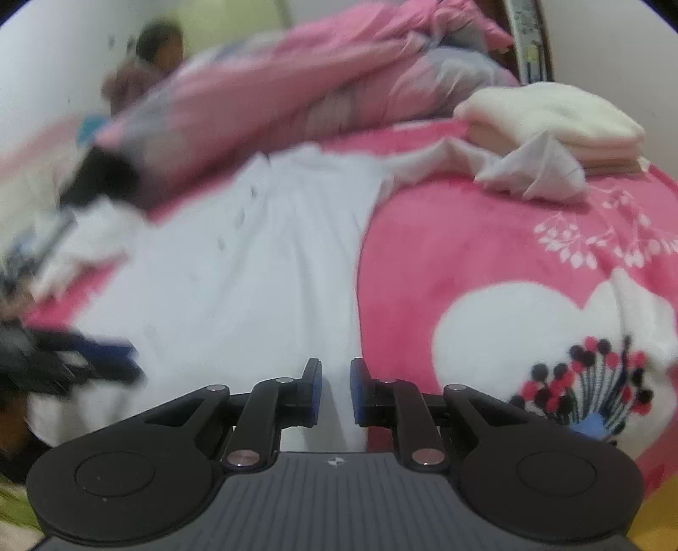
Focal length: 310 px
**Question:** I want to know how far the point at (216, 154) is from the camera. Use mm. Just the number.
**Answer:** 703

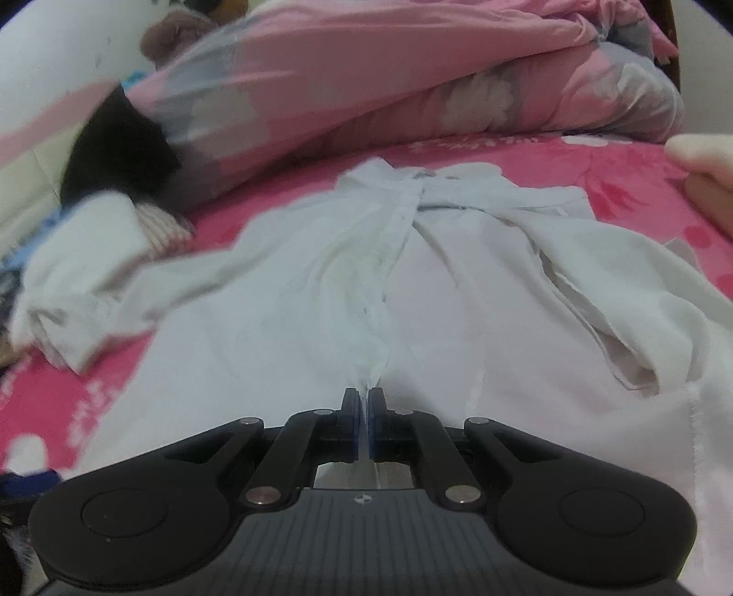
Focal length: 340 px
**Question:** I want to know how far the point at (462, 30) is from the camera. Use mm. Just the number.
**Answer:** 315

